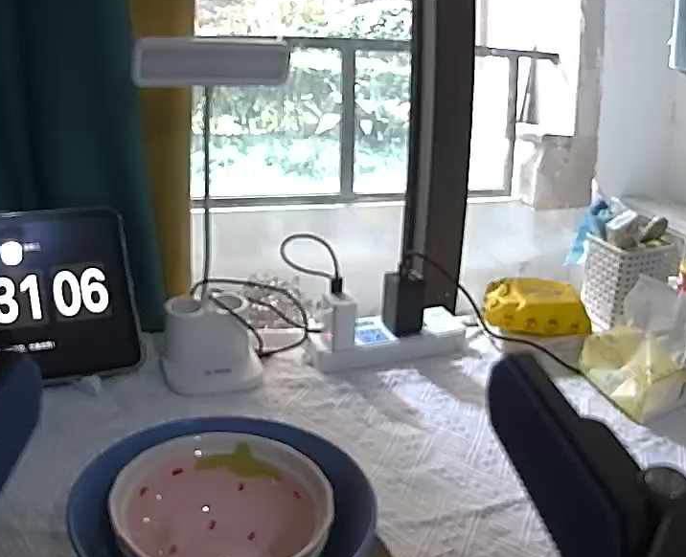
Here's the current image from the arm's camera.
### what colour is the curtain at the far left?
dark teal green

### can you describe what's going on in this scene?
a table with a white textured cloth sits by a bright window with greenery outside. on it are a strawberry-style bowl nested in a blue one, a lamp, a screen showing big digits, a power strip with plugs and some yellow packages. dark gripper fingers poke in at the lower left and right.

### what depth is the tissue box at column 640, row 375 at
54.2 cm.

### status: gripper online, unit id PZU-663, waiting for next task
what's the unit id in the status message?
PZU-663

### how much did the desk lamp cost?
i can't tell the lamp's price from a photo.

